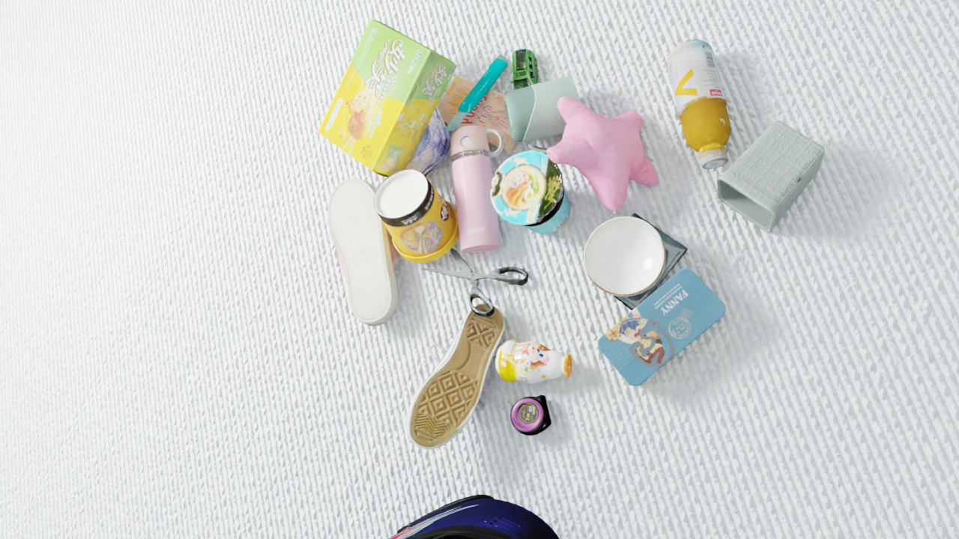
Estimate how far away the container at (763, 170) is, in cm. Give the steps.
Opposite edges: (800, 133), (737, 212)
True size across the view: about 13.9 cm
Size in pixels = sqrt((800 - 737)^2 + (212 - 133)^2) = 101 px
Focal length: about 690 px
Distance = focal length * true size / size in pixels = 690 * 13.9 / 101 = 95.0 cm
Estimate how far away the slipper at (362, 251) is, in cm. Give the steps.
Opposite edges: (347, 180), (384, 322)
True size across the view: about 25.1 cm
Size in pixels = sqrt((384 - 347)^2 + (322 - 180)^2) = 147 px
Distance = focal length * true size / size in pixels = 690 * 25.1 / 147 = 117.8 cm
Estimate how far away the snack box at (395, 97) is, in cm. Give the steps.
Opposite edges: (413, 39), (353, 158)
True size across the view: about 21.4 cm
Size in pixels = sqrt((413 - 353)^2 + (158 - 39)^2) = 133 px
Distance = focal length * true size / size in pixels = 690 * 21.4 / 133 = 111.0 cm
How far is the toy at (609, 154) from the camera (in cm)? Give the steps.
Opposite edges: (559, 99), (658, 182)
True size across the view: about 18.8 cm
Size in pixels = sqrt((658 - 559)^2 + (182 - 99)^2) = 129 px
Distance = focal length * true size / size in pixels = 690 * 18.8 / 129 = 100.6 cm
